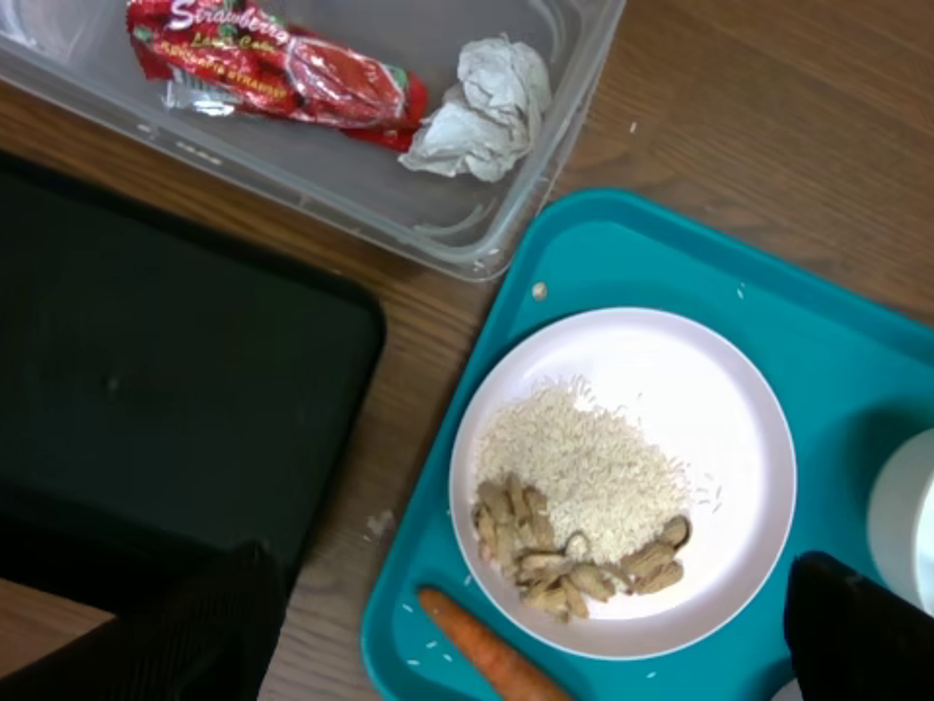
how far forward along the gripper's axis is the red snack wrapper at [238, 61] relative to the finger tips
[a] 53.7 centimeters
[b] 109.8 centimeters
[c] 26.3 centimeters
c
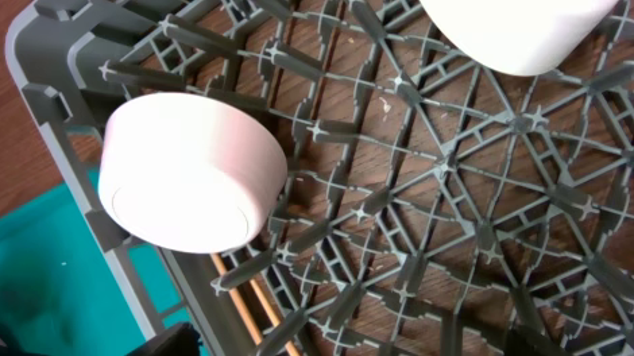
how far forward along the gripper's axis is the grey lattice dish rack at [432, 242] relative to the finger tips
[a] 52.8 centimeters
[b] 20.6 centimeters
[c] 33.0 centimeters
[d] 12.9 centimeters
b
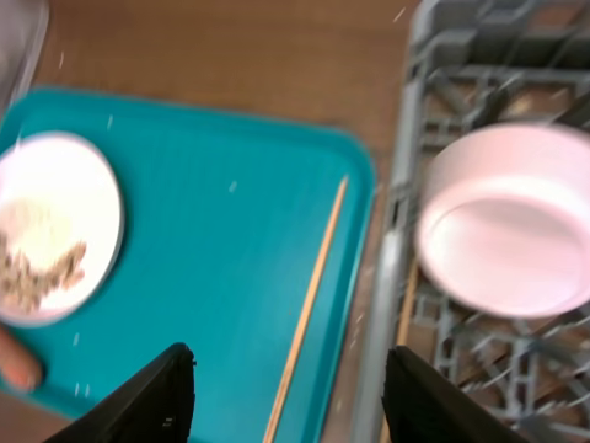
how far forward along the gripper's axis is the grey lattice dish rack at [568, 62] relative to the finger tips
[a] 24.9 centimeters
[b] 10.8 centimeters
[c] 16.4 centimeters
a
